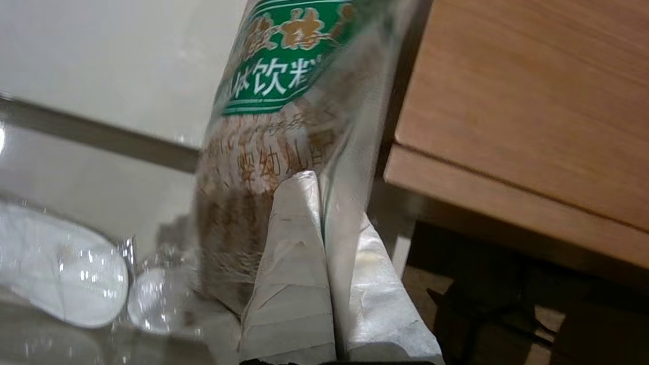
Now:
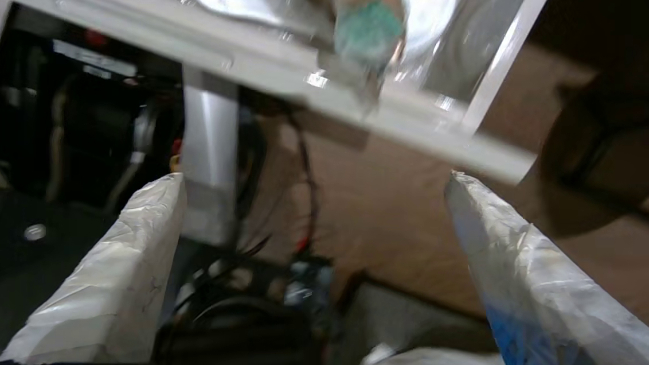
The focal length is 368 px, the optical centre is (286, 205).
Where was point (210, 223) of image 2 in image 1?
out of view
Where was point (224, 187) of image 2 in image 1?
out of view
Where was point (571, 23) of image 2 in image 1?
[425, 249]
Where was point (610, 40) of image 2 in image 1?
[454, 258]
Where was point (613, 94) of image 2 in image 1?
[468, 294]
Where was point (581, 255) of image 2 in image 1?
out of view
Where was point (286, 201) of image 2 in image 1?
out of view
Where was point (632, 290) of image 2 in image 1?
out of view
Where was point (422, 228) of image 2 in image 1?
out of view
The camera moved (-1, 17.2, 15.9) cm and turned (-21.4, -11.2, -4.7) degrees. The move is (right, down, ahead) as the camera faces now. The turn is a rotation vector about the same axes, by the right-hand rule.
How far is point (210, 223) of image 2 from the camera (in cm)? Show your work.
In image 1: out of view, so can't triangulate
Depth by eye ≈ 66.7 cm
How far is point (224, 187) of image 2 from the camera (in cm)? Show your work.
In image 1: out of view, so can't triangulate
Depth by eye ≈ 64.4 cm
